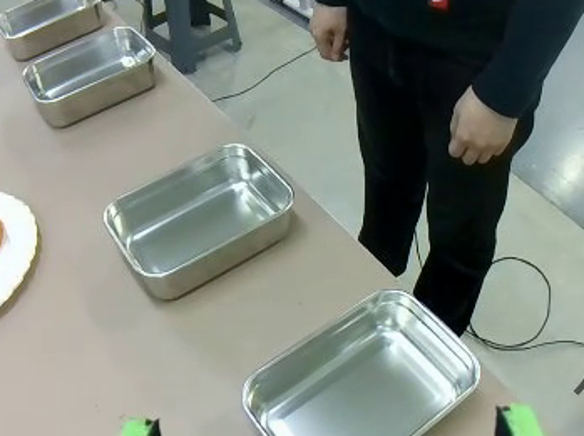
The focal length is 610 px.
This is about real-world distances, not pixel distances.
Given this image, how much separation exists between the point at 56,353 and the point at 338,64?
2.10 meters

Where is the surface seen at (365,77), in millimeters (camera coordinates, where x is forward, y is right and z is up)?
(1050, 130, 251)

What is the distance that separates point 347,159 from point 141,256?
147.8 centimetres

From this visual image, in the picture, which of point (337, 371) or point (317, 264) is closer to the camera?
point (337, 371)

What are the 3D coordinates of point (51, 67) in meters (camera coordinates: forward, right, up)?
(0.861, -0.369, 0.235)

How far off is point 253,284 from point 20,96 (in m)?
0.54

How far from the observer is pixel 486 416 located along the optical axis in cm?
51.1

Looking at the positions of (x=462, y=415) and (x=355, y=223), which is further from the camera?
(x=355, y=223)

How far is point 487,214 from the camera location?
1.09m

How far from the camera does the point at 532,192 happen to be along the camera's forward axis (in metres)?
1.94

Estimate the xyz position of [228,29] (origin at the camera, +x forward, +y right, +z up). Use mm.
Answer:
(2482, -270, 807)

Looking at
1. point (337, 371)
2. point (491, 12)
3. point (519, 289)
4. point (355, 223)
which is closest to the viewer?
point (337, 371)

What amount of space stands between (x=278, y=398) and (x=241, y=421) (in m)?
0.04

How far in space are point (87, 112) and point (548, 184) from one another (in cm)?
163.4

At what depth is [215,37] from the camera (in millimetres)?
2457

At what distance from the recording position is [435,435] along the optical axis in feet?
1.64

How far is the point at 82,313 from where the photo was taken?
23.77 inches

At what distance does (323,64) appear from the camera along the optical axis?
247.1 cm

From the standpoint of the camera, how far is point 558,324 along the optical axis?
5.173ft

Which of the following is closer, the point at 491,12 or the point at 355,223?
the point at 491,12

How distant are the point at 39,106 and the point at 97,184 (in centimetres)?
17.1

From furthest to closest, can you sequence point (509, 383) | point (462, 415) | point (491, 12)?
1. point (509, 383)
2. point (491, 12)
3. point (462, 415)

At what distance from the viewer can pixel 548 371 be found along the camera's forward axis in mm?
1477
